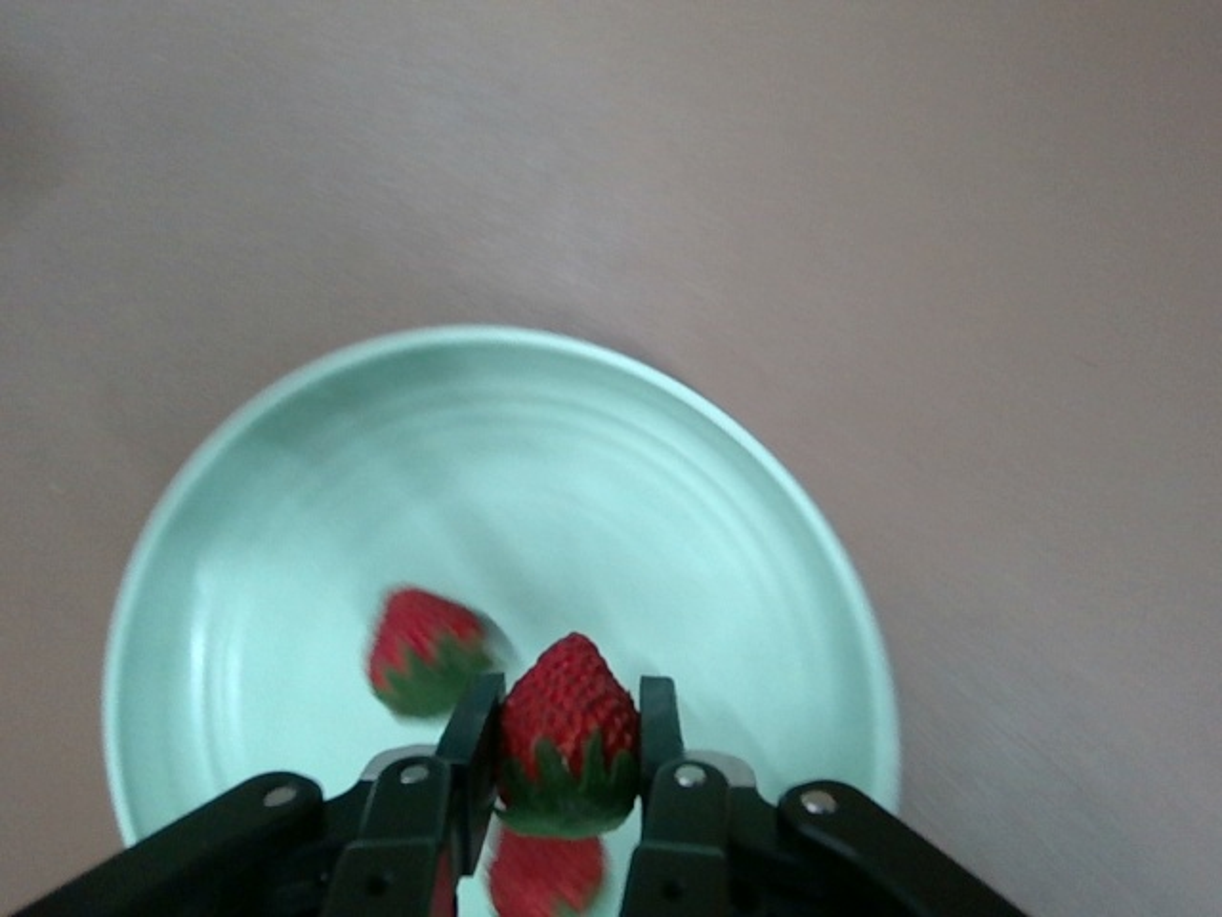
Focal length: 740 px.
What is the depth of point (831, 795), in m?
0.110
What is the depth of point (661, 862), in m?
0.090
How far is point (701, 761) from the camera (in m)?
0.122
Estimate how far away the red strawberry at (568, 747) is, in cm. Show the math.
Physical span ≈ 3.7 cm
Edges: (568, 635), (568, 837)
Span in the image = 837 - 635 = 202 px
Distance from the camera = focal length × physical span / span in the image = 740 × 3.7 / 202 = 13.6 cm
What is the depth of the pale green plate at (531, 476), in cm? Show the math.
Physical span ≈ 18.4 cm
Edges: (120, 592), (847, 559)
Span in the image = √((847 - 120)² + (592 - 559)²) = 728 px
Distance from the camera = focal length × physical span / span in the image = 740 × 18.4 / 728 = 18.7 cm
